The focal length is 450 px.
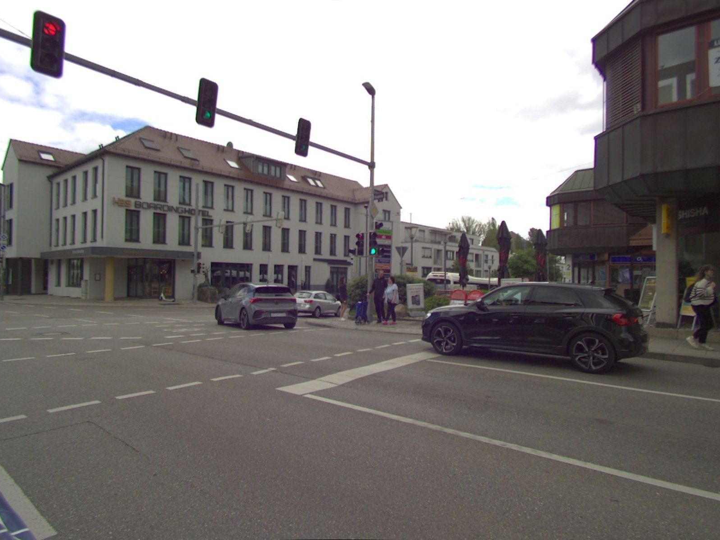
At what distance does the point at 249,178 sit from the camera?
136ft

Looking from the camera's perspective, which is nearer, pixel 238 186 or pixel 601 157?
pixel 601 157

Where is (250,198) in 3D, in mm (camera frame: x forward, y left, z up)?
(41614, 10284, 6524)

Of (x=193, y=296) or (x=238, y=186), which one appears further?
(x=238, y=186)

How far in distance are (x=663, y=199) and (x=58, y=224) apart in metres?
44.1

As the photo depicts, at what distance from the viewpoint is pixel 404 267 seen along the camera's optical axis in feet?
91.9

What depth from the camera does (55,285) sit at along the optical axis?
38.6m

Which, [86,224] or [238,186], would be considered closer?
[86,224]

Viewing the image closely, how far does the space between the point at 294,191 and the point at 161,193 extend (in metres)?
13.7

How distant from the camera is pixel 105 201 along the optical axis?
3150 centimetres

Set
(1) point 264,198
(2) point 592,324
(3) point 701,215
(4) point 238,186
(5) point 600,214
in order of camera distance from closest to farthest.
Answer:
(2) point 592,324 < (3) point 701,215 < (5) point 600,214 < (4) point 238,186 < (1) point 264,198

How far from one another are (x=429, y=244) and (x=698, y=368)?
6148 centimetres

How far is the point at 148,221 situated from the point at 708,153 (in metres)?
33.6

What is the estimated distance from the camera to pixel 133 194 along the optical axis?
110 ft

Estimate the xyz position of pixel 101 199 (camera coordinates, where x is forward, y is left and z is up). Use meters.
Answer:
(32.01, 18.99, 5.06)

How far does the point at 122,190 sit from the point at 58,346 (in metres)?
26.2

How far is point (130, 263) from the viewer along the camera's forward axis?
36.0m

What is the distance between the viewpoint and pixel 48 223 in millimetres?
39223

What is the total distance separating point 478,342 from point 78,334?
10.3 meters

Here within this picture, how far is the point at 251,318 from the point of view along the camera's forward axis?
1366 centimetres

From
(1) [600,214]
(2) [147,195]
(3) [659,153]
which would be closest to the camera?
(3) [659,153]

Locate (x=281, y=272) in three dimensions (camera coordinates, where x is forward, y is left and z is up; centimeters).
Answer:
(4435, 790, -27)

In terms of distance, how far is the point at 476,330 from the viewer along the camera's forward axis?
869 cm
